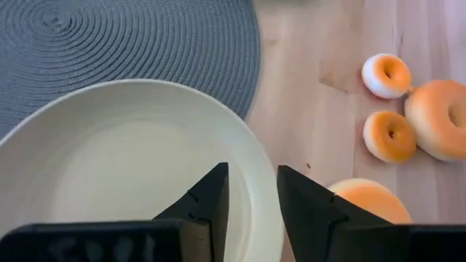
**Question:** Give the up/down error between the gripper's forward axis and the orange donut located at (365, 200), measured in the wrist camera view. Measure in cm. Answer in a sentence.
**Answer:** Measured in the wrist cam image, the orange donut located at (365, 200)'s vertical distance from the end effector's aim line is 6.0 cm down.

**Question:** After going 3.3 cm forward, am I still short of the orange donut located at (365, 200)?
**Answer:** Yes.

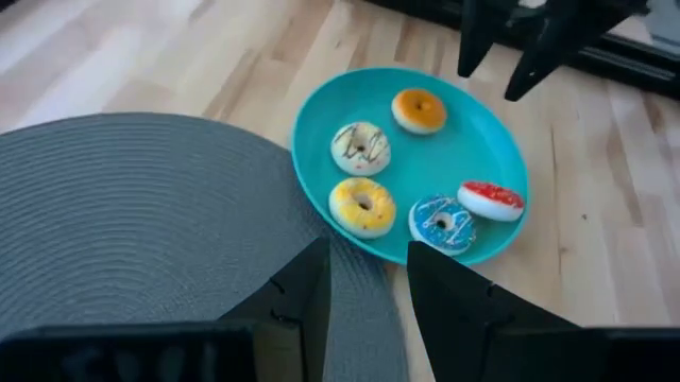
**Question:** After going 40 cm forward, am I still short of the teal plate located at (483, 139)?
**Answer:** No.

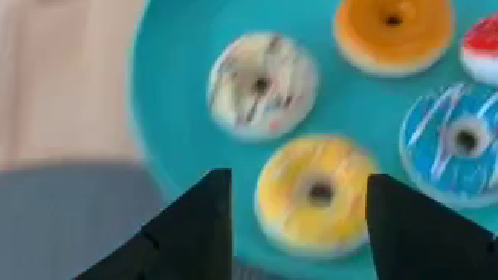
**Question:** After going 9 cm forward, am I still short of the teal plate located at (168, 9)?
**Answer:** Yes.

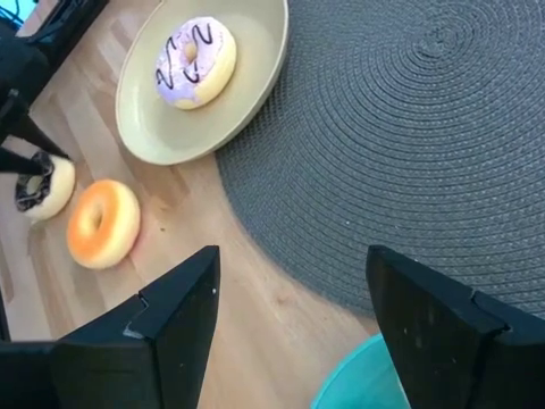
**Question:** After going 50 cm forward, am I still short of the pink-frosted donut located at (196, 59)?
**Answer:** No.

